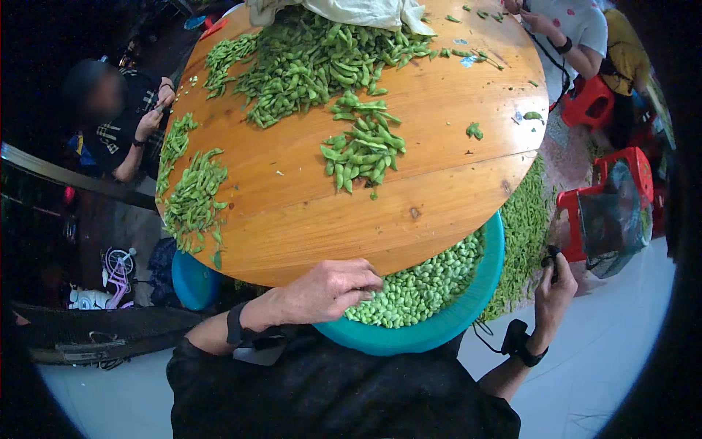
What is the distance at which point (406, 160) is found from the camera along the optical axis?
1.074 ft

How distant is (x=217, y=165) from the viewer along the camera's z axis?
0.427 meters

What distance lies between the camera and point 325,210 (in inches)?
13.67

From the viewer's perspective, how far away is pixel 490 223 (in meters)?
0.345

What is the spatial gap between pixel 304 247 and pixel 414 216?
0.570ft

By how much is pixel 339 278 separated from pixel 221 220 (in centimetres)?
28.8

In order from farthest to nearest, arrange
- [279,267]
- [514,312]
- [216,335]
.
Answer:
[514,312] → [279,267] → [216,335]

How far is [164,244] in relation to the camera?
3.951ft

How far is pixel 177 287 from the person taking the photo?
105.7 cm

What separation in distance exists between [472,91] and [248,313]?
1.641 feet

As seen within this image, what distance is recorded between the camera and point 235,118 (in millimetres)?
450

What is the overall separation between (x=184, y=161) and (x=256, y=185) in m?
0.281

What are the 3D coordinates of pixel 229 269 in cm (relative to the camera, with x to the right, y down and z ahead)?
(-20.5, 11.7, 37.4)

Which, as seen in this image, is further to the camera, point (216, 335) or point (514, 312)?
point (514, 312)

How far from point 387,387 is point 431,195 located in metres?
0.273

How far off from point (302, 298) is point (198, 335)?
0.607ft

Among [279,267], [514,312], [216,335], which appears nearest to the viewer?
[216,335]

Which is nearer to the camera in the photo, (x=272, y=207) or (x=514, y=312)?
(x=272, y=207)

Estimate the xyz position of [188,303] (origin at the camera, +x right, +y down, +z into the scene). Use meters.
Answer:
(-0.933, 0.596, 1.063)

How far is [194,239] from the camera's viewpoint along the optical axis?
0.411m

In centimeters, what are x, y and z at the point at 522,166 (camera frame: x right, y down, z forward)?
(30.1, -6.7, 27.4)

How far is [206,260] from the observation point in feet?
1.289
